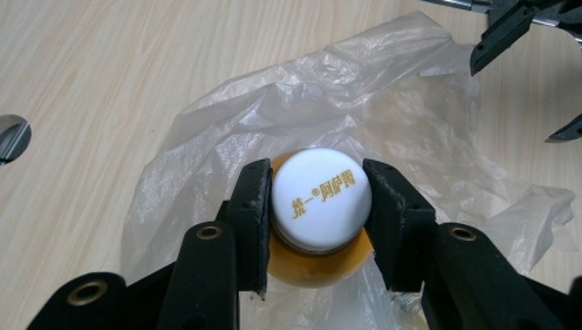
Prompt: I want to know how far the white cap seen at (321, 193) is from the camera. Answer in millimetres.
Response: Close to 91 millimetres.

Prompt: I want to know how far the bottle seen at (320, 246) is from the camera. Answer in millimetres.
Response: Close to 88 millimetres.

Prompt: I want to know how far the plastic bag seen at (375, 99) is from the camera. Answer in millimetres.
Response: Close to 275 millimetres.

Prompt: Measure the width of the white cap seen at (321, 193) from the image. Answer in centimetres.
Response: Just about 3.0 centimetres.

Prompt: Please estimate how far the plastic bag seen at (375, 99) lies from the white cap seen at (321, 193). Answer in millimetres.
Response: Roughly 208 millimetres in a straight line.

